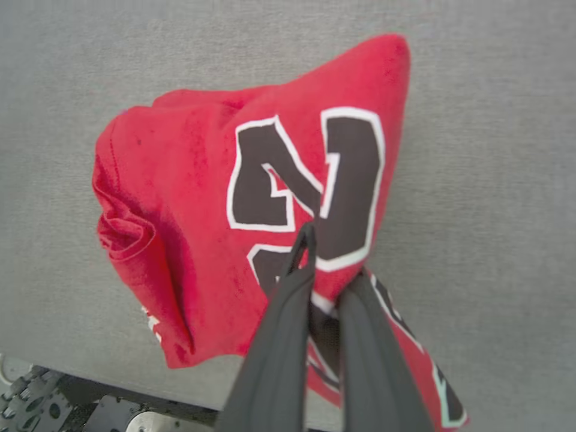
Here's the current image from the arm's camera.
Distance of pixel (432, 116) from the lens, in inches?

Approximately 7.2 inches.

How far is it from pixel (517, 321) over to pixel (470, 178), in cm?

It comes to 9.3 centimetres.

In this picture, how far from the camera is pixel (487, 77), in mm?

It's roughly 177 millimetres from the lens.

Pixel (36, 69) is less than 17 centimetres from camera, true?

Nope

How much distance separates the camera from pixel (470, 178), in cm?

Approximately 17.4 centimetres.

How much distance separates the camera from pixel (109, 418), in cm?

Around 48.0 centimetres.

